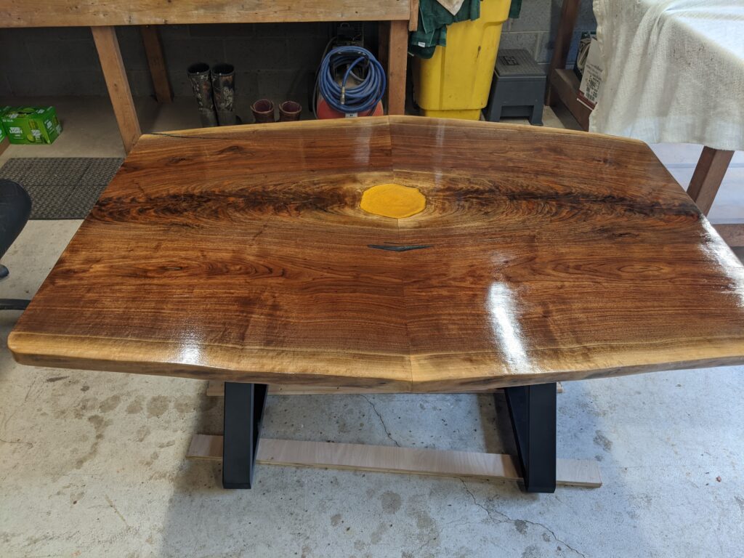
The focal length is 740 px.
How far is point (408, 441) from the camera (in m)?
2.846
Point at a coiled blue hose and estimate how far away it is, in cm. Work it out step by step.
Position in the image: (357, 92)
Edge pixels: (330, 52), (373, 107)
Size in pixels = √((373 − 330)² + (107 − 52)²) = 70 px
Physical size ≈ 39.0 cm
Depth = focal length × physical size / size in pixels = 740 × 39.0 / 70 = 412.3 cm
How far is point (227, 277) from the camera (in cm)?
224.5
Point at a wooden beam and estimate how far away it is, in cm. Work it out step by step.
Position in the image: (394, 461)
Edge pixels: (192, 445), (599, 475)
Size in pixels = √((599 − 192)² + (475 − 445)²) = 408 px
Physical size ≈ 152.2 cm
Depth = focal length × physical size / size in pixels = 740 × 152.2 / 408 = 276.0 cm
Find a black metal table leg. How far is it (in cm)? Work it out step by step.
Position in the image: (535, 433)
Edge pixels: (529, 385), (541, 492)
Size in pixels = √((541 − 529)² + (492 − 385)²) = 108 px
Physical size ≈ 38.7 cm
Depth = focal length × physical size / size in pixels = 740 × 38.7 / 108 = 265.2 cm
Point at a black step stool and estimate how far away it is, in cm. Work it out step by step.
Position in the image: (516, 88)
Edge pixels: (516, 118), (518, 49)
Size in pixels = √((518 − 516)² + (118 − 49)²) = 69 px
Physical size ≈ 41.0 cm
Depth = focal length × physical size / size in pixels = 740 × 41.0 / 69 = 439.7 cm
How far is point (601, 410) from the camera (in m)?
2.947
